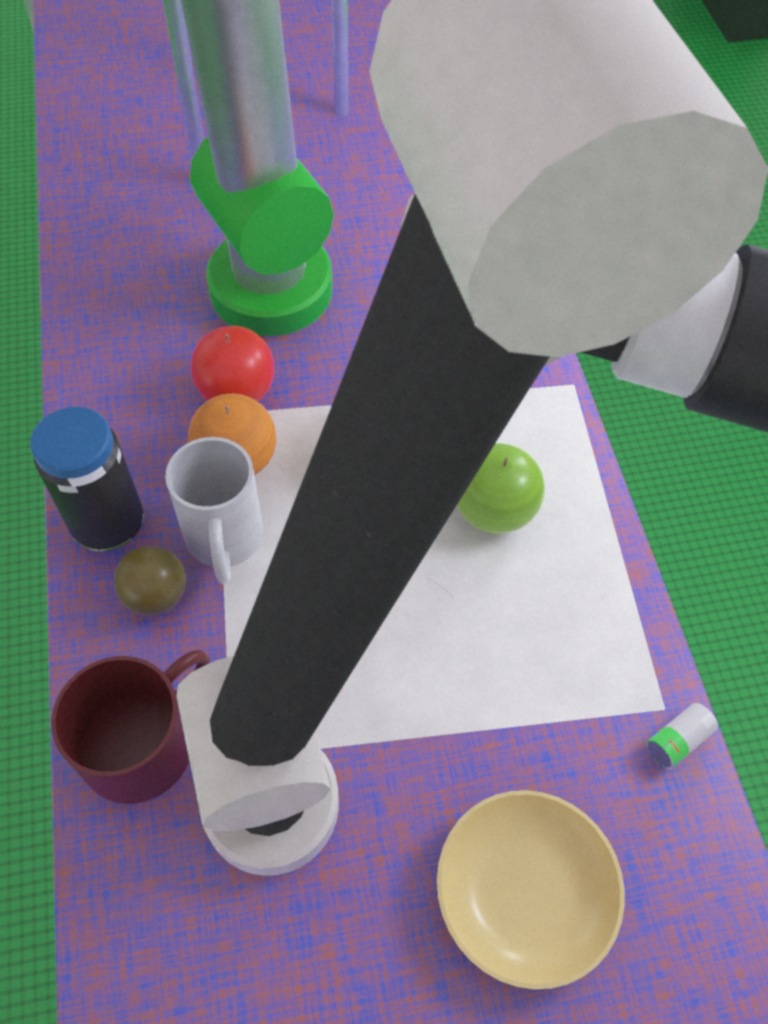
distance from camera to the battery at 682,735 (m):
0.725
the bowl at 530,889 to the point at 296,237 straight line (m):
0.575
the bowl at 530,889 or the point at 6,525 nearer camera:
bowl at 530,889
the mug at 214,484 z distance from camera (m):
0.823
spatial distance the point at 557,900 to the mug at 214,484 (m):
0.425
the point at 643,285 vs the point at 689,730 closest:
point at 643,285
